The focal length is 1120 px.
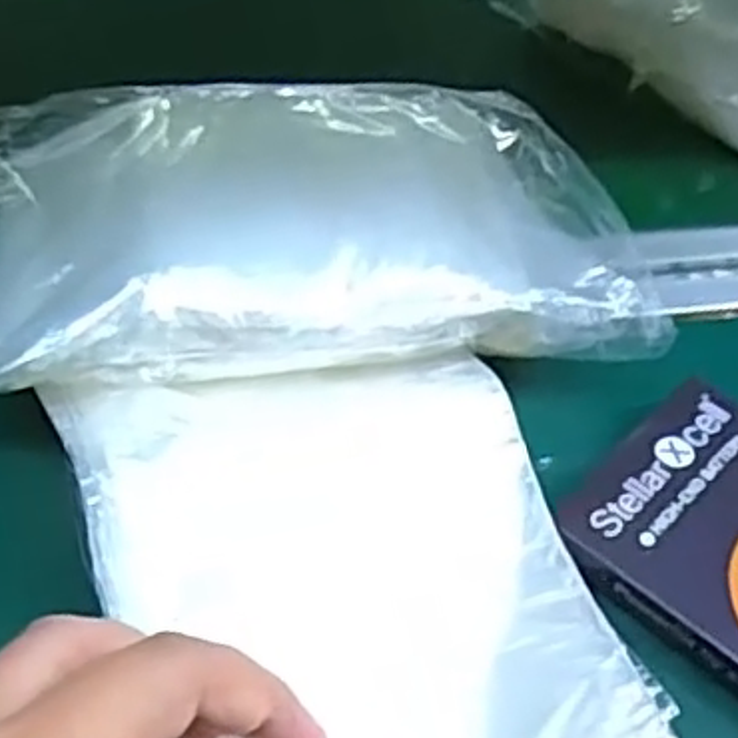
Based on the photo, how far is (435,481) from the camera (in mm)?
314

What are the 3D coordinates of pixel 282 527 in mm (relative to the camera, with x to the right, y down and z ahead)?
(-23, 43, 301)

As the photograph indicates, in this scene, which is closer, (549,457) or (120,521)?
(120,521)

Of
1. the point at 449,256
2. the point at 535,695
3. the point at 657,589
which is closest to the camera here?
the point at 535,695

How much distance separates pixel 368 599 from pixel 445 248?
0.107m

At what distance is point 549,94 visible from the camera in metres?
0.473

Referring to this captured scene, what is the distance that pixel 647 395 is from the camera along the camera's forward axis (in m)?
0.350

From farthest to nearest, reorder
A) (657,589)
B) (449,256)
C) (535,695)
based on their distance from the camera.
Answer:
1. (449,256)
2. (657,589)
3. (535,695)

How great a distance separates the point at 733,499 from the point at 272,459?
0.131 metres

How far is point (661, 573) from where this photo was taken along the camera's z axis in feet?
0.989

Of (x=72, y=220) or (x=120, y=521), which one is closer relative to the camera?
(x=120, y=521)

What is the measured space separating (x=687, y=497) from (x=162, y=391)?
15.1 centimetres

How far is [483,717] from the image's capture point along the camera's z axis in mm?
266

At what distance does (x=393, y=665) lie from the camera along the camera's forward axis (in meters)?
0.276

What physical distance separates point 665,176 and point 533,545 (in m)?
0.199

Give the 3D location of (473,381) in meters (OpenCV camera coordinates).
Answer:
(0.031, 0.004, 0.330)

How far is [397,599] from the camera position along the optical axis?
0.291 meters

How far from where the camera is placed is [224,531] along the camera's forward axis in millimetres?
296

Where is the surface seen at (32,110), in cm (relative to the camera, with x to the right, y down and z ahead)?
(-11.4, -8.7, 38.7)

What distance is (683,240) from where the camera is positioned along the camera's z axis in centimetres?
42.1

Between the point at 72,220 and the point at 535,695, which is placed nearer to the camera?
the point at 535,695

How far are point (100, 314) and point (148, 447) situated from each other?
0.125ft

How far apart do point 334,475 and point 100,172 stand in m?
0.120
